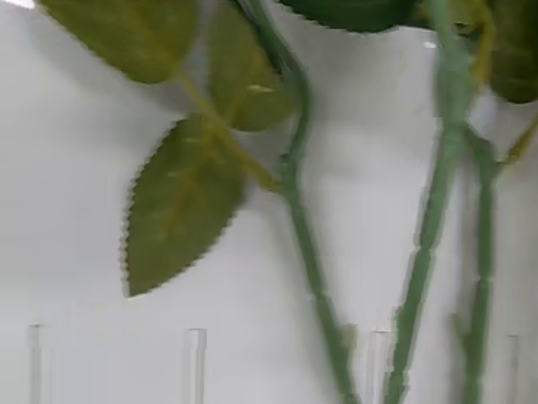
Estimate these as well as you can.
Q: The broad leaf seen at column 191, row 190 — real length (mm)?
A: About 50 mm.
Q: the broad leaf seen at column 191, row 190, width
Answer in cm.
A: About 2.9 cm across.
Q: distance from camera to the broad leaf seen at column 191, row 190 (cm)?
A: Approximately 17.3 cm.
